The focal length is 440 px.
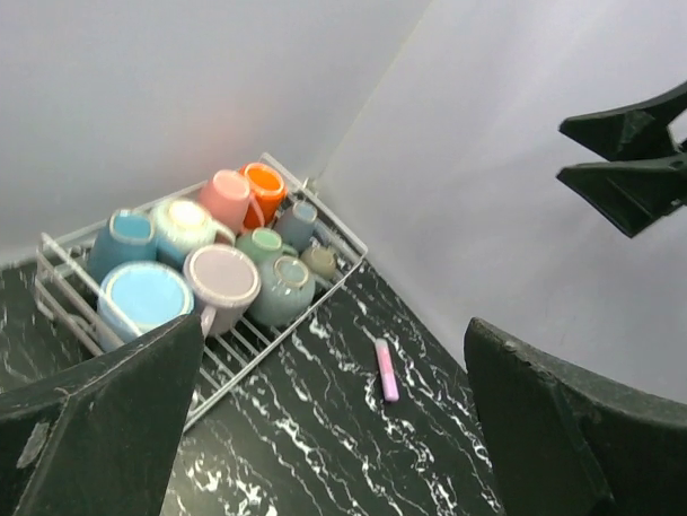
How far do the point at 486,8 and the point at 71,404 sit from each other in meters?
0.84

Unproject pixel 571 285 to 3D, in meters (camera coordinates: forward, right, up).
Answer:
(0.755, 0.389, -0.046)

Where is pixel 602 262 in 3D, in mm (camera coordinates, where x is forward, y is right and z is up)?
(716, 419, -7)

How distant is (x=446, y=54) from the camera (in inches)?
31.54

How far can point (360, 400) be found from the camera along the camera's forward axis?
0.72 metres

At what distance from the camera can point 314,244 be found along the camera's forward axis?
78.0cm

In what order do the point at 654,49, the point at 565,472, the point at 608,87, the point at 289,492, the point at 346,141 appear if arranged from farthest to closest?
the point at 346,141
the point at 608,87
the point at 654,49
the point at 289,492
the point at 565,472

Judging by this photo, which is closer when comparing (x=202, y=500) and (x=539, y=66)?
(x=202, y=500)

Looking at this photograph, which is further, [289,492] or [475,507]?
[475,507]

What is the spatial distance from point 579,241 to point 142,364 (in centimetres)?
76.6

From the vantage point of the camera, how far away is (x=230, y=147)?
755 mm

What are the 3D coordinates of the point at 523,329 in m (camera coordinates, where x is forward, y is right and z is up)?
(0.826, 0.336, -0.133)

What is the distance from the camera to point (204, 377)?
0.60m

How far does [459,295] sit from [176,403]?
81.8 cm

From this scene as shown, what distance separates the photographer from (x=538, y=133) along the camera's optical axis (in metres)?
0.73

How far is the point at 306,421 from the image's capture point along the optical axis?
0.64 metres

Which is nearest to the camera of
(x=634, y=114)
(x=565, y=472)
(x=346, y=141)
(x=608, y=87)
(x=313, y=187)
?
(x=565, y=472)

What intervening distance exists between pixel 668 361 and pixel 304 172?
2.486ft

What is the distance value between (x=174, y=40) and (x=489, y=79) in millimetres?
510

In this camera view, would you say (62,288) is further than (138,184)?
No

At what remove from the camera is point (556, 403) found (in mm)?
84

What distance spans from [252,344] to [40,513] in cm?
61.8

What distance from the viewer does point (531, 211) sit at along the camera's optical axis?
0.77m
